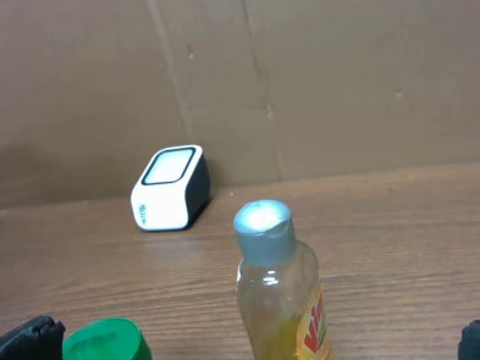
<question>Relative to my fingertips, how far to the side is the bottle located at (x=279, y=287) in mm?</question>
<answer>Right by 4 millimeters</answer>
<question>Fingertips to the smooth green plastic lid located at (x=108, y=355): how far in mm?</question>
<answer>202 millimeters</answer>
